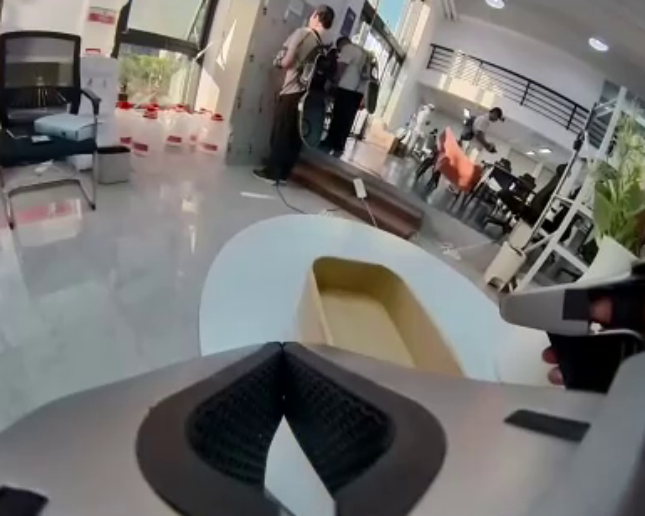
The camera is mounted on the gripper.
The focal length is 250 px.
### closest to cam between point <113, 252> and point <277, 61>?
Point <113, 252>, it seems.

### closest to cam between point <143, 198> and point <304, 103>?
Point <143, 198>, it seems.

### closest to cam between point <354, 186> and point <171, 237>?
Point <171, 237>, it seems.

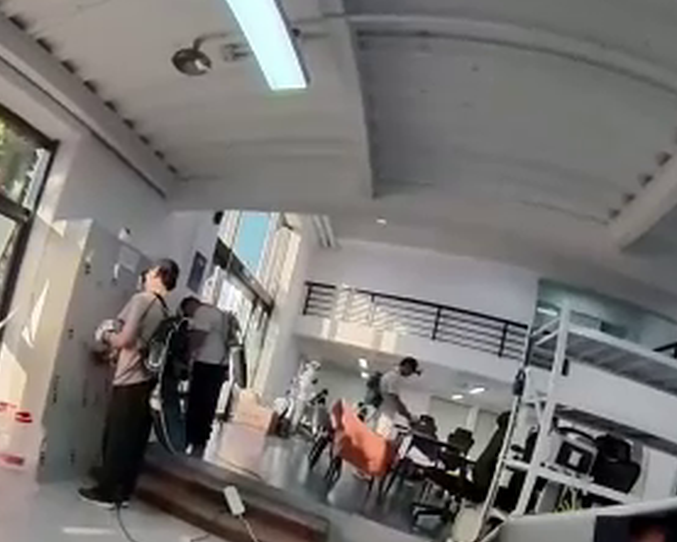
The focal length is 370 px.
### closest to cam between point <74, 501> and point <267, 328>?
Point <74, 501>, it seems.

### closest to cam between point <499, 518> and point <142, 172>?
Point <499, 518>, it seems.

